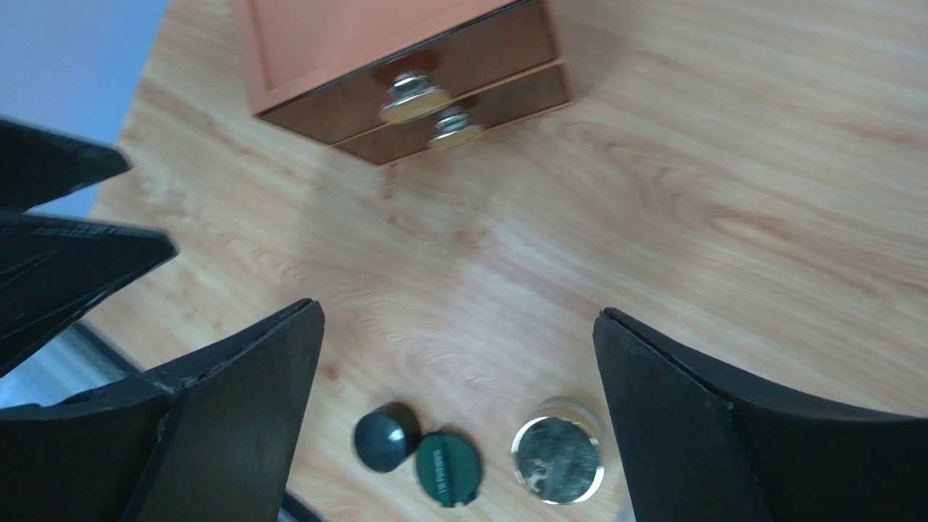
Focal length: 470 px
Query: To touch the black cap at column 388, row 433 and then the gold-rimmed round jar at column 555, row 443, should the gripper travel to the right or left?
Result: Right.
Query: From the camera's view, which way should the gripper move to reach the gold-rimmed round jar: left or right?
Result: Right.
